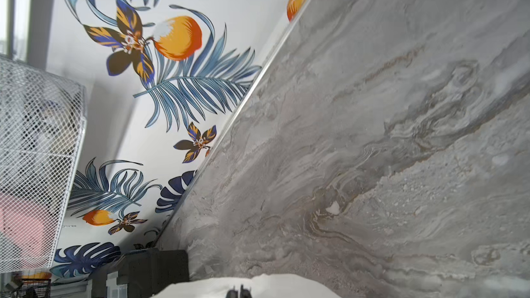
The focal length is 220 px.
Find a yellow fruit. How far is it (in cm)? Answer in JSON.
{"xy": [178, 35], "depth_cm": 39.5}
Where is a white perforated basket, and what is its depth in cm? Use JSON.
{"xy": [28, 105], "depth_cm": 33.3}
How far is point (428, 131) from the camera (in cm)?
26.3
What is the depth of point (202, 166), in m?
0.657
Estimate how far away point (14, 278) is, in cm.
61.4
